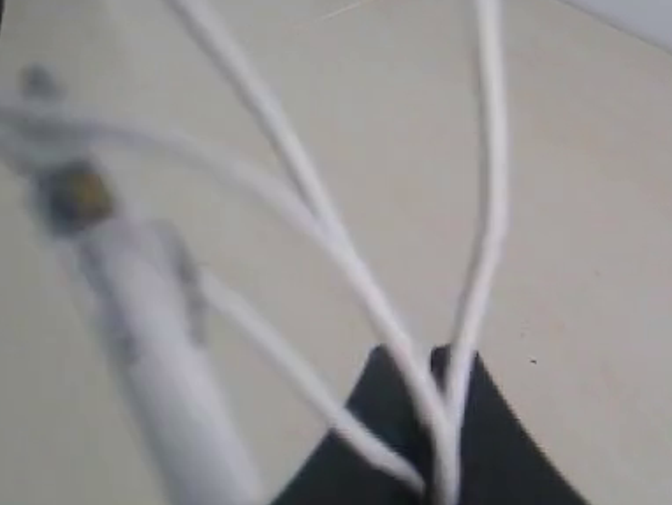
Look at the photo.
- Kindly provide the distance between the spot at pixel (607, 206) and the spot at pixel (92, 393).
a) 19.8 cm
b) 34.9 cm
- b
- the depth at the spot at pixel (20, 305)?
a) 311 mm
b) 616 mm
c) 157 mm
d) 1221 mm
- b
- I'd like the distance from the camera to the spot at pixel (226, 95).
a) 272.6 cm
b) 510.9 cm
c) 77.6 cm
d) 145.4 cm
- c
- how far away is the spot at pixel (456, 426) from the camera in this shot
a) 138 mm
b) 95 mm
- b
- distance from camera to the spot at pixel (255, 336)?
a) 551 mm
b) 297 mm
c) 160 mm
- a
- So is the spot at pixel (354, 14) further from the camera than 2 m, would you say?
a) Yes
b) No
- b
